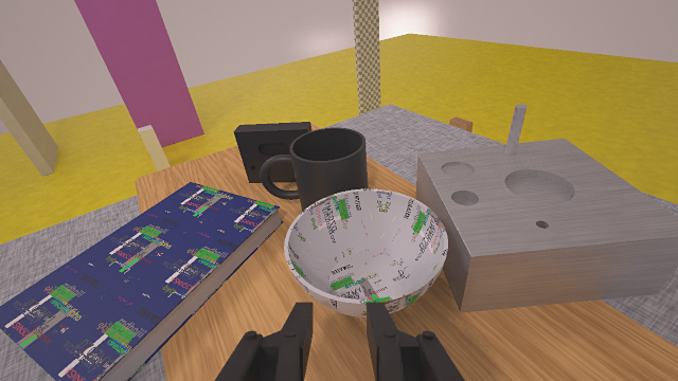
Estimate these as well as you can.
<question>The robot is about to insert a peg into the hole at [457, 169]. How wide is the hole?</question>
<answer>About 1.1 inches.</answer>
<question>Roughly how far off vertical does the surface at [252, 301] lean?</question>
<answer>About 90°.</answer>
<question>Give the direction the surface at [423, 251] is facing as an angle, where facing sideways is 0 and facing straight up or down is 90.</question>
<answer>About 31°.</answer>
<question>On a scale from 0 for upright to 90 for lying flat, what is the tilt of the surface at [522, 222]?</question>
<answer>About 90°.</answer>
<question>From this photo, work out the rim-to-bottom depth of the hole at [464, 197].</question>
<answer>About 0.3 inches.</answer>
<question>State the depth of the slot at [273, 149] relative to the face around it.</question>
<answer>About 0.2 inches.</answer>
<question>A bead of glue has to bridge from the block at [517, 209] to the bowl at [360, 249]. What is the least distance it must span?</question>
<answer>About 0.2 inches.</answer>
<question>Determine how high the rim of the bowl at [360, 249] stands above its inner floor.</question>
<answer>About 1.9 inches.</answer>
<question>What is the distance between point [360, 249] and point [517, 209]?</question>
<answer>About 5.1 inches.</answer>
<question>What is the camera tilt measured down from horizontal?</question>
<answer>About 35°.</answer>
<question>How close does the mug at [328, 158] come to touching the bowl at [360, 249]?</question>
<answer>About 0.7 inches.</answer>
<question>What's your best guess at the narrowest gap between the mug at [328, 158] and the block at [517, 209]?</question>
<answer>About 2.0 inches.</answer>
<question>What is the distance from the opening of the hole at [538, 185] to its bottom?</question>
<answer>About 0.3 inches.</answer>
